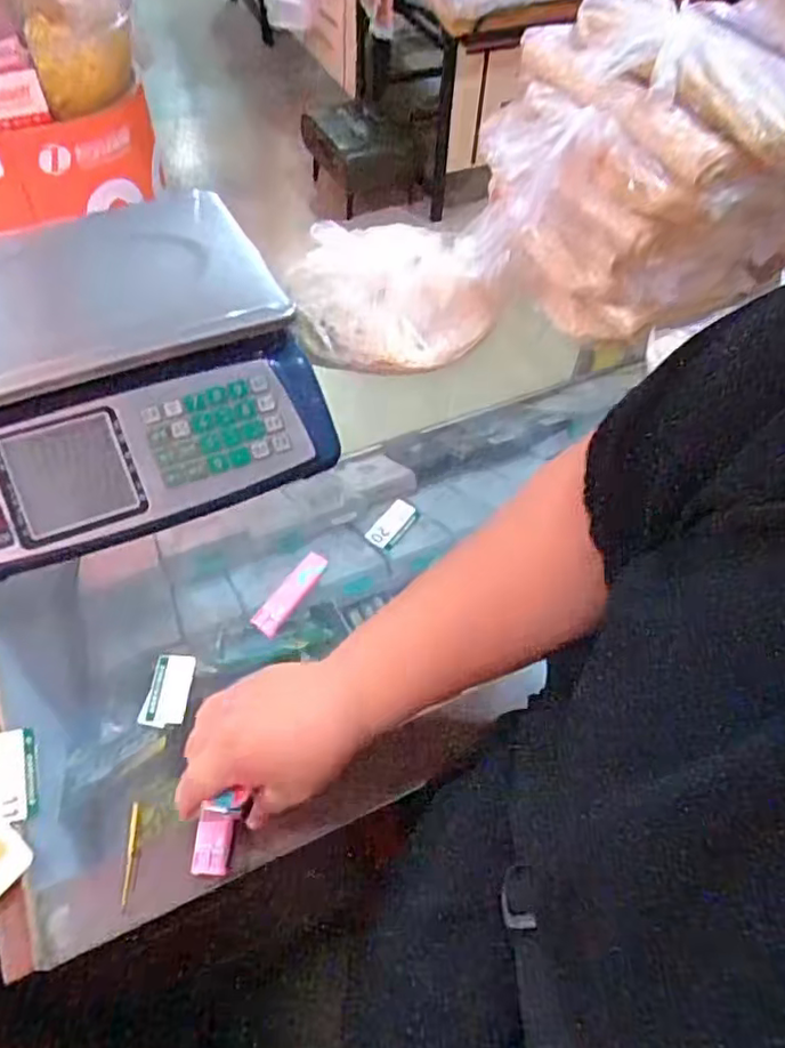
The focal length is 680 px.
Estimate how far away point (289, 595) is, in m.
0.570
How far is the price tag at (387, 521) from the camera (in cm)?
63.5
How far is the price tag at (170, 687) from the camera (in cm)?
53.4
